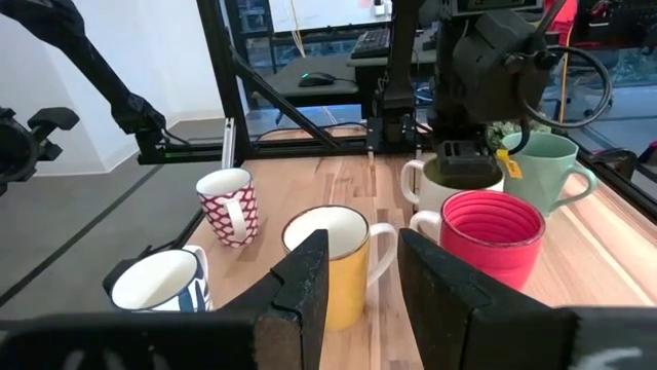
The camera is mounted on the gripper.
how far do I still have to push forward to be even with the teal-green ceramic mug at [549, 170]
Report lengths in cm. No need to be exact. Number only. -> 29
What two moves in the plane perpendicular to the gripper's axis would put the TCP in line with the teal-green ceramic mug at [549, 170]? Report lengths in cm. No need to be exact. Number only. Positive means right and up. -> (25, -7)
